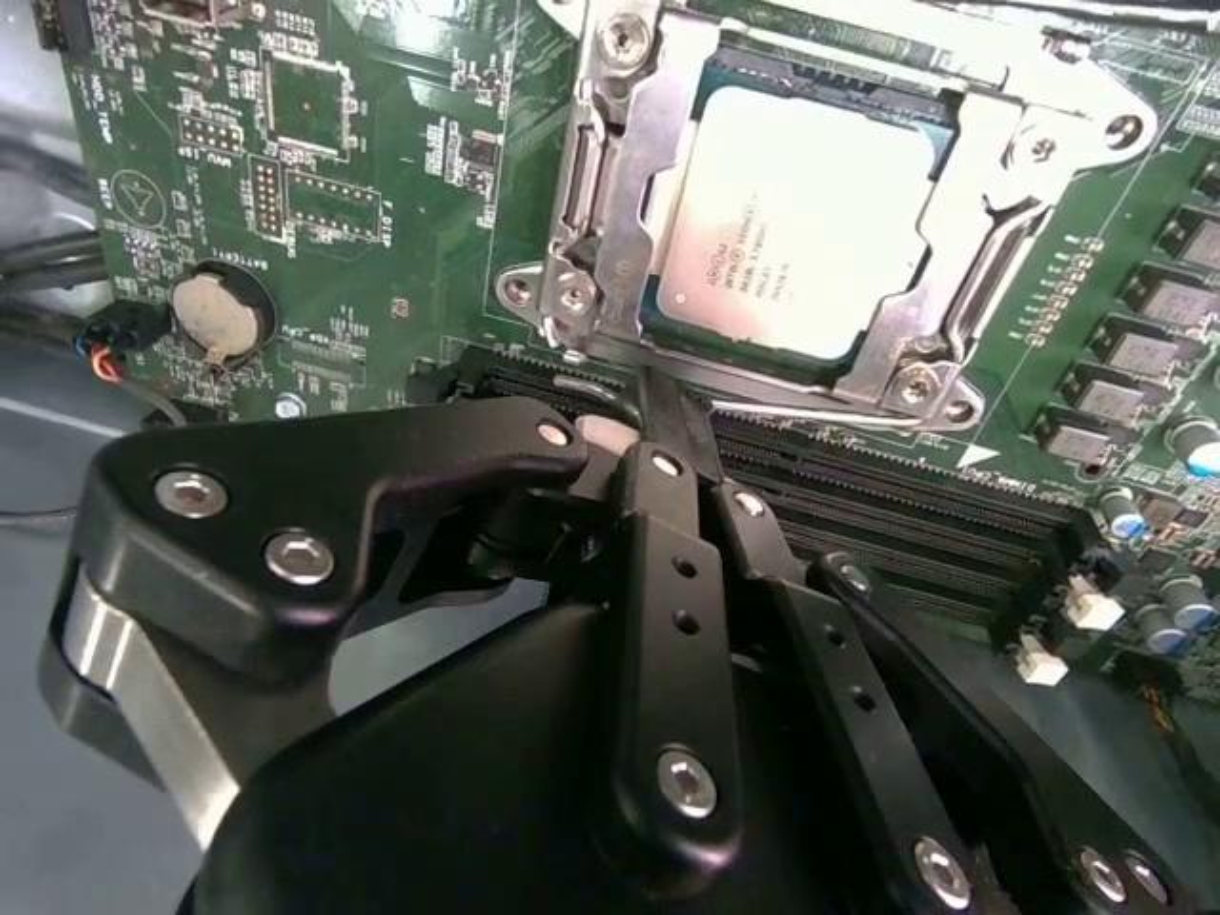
Q1. I'm about to grab the cpu at <811, 212>. How wide is it in meters?
A1. 0.044m

Q2. Which is the far one, the coin battery at <216, 315> or the cpu at <811, 212>?
A2. the coin battery

